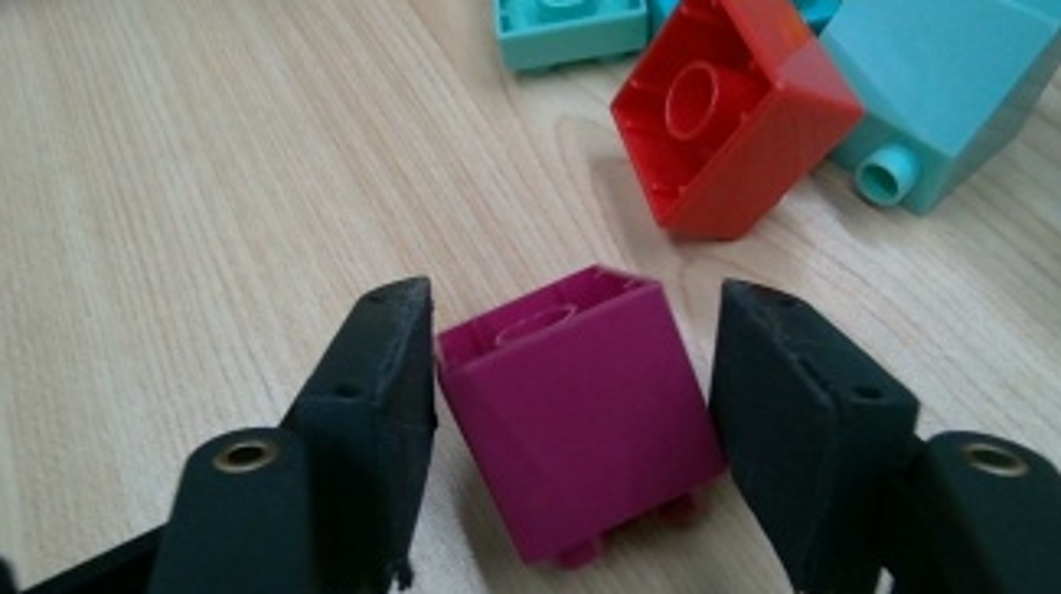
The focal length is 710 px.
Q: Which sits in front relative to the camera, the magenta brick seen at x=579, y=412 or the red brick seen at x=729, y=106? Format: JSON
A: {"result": "magenta brick"}
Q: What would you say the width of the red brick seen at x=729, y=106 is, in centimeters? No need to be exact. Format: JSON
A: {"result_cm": 4}
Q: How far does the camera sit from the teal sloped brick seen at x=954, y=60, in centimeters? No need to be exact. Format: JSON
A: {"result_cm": 11}
